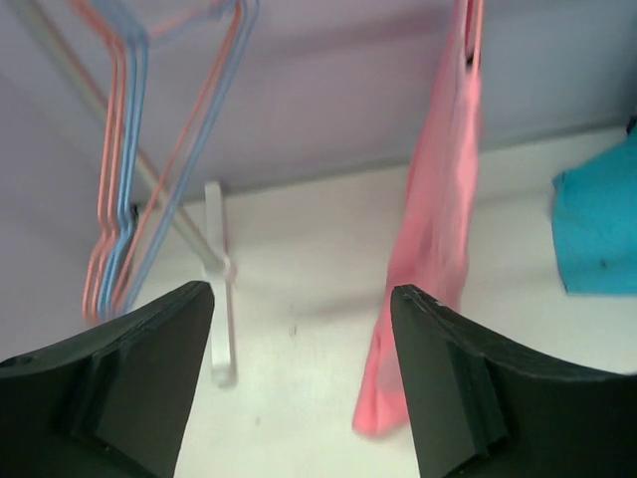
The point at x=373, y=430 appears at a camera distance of 0.522 m.
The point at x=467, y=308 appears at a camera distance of 0.589 m.
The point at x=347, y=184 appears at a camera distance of 0.738 m.
